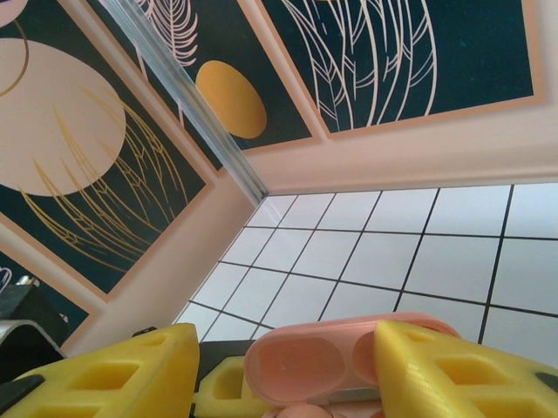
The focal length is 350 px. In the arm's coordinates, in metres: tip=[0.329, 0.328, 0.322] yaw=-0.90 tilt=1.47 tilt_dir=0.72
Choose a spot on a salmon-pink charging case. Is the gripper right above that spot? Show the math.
Salmon-pink charging case: at (336, 366)
Spot straight below the gripper: (299, 354)
Gap right in the image ≈ 0.007 m
Gap up in the image ≈ -0.002 m
Image right, in the arm's axes = (cos(yaw), sin(yaw)) = (cos(-0.90), sin(-0.90)) = (0.622, -0.783)
Image up, in the arm's axes = (-sin(yaw), cos(yaw)) = (0.783, 0.622)
Move = gap right · image right + gap up · image up = 0.007 · (0.622, -0.783) + (-0.002) · (0.783, 0.622) = (0.003, -0.007) m
New position = tip + move = (0.329, 0.328) + (0.003, -0.007) = (0.332, 0.321) m
Distance to move = √(0.003² + (-0.007)²) = 0.008 m
Lined up (within 0.02 m)? 0.008 < 0.02, so yes
